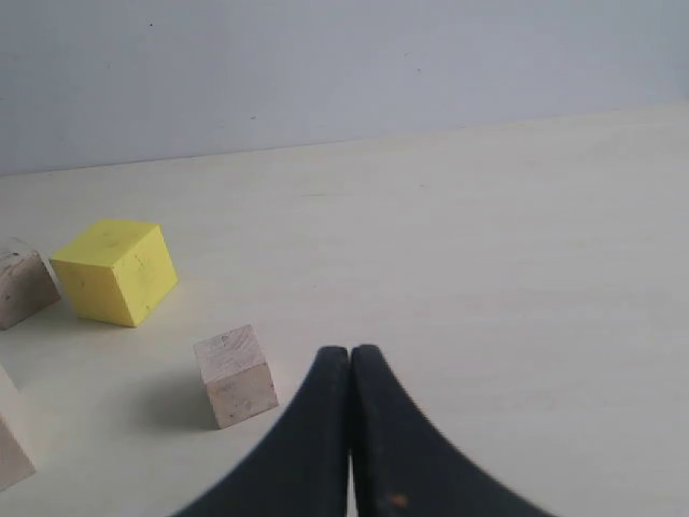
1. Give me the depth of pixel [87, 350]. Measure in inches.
16.0 in
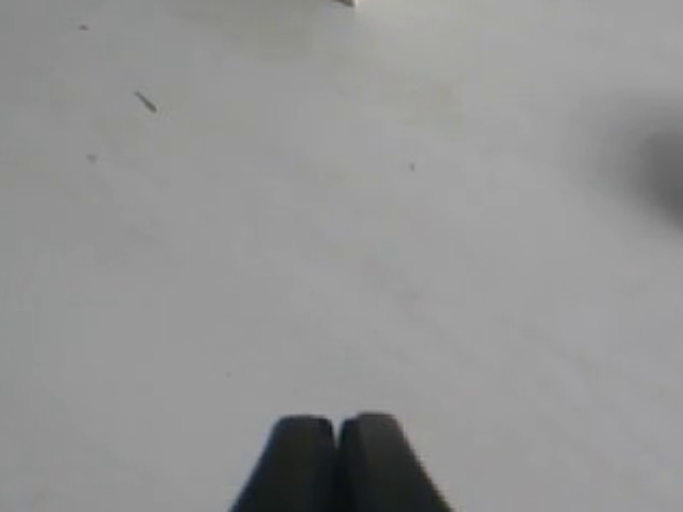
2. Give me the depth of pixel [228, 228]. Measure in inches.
16.2 in
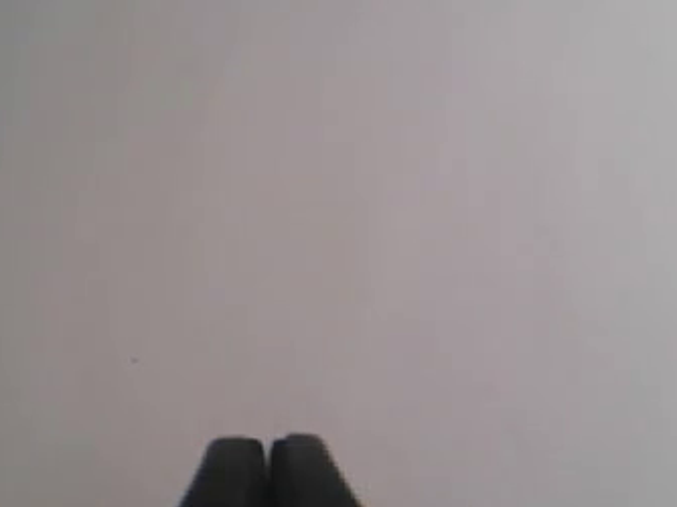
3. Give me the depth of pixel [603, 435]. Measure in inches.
32.6 in
